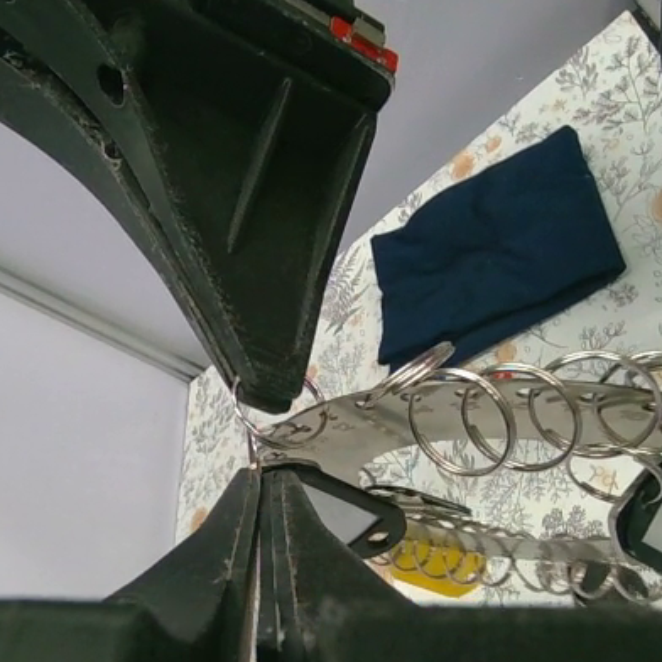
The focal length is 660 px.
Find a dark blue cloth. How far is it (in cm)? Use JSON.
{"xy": [512, 244], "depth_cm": 53.8}
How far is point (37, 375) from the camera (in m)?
0.878
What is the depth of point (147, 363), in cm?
101.7
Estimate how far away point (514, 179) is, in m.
0.555
